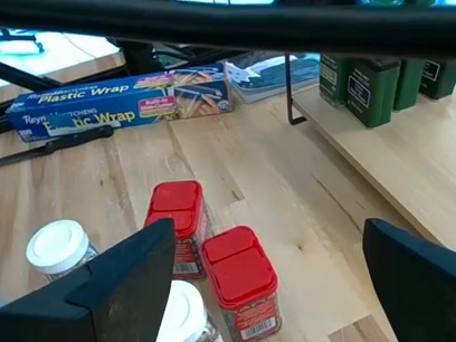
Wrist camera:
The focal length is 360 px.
If the white-lidded jar seen at column 59, row 248 is the target, is a rightward correction in the camera view the wrong move? Answer: yes
If this photo were printed and then turned round through a full circle, which side would the white-lidded jar seen at column 59, row 248 be on, left or right? Answer: left
